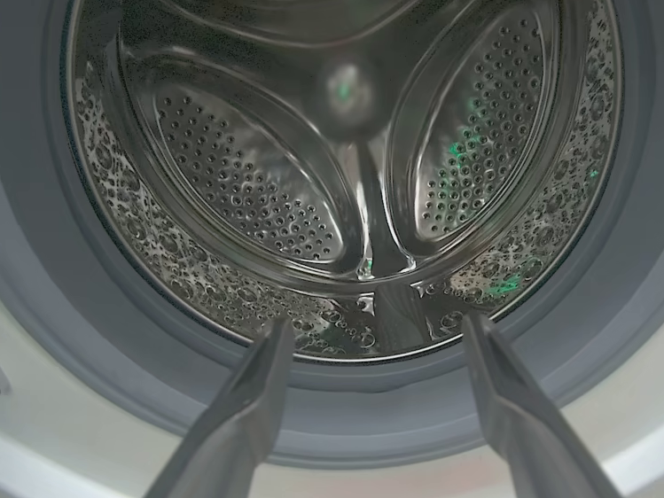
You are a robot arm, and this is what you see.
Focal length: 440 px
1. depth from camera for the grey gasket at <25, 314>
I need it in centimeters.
I'd estimate 18.3 cm.
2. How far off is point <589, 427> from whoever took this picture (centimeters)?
Roughly 21.4 cm.
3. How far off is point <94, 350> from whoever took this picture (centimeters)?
19.6 cm, roughly.
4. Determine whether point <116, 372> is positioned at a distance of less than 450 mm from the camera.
yes
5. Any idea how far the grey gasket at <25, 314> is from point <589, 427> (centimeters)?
I'd say 26.7 cm.
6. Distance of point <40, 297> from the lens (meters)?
Roughly 0.181 m.
